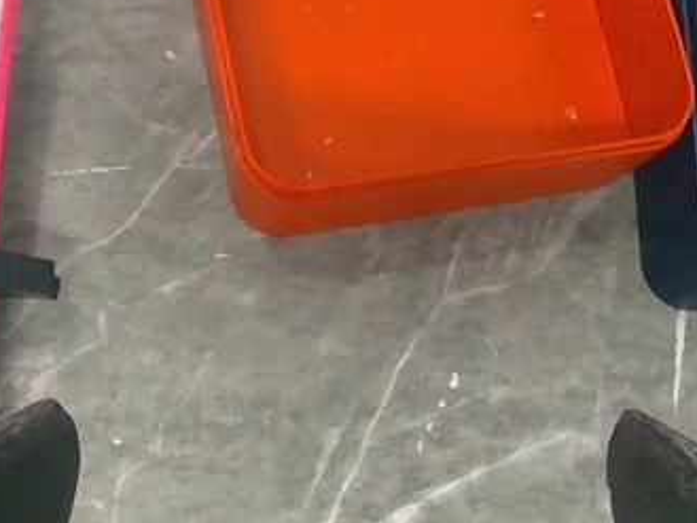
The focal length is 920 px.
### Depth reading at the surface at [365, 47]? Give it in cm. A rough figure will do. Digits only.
40

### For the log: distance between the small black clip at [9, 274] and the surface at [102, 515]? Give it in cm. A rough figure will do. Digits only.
10

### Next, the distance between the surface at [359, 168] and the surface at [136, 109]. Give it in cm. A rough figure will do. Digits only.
9

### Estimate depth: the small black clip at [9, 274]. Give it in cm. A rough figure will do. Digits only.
32

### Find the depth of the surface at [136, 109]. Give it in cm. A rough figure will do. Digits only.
38

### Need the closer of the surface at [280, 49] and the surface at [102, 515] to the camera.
surface at [102, 515]

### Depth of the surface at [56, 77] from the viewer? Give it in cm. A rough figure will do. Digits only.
38

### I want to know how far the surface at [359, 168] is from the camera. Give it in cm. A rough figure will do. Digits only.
39

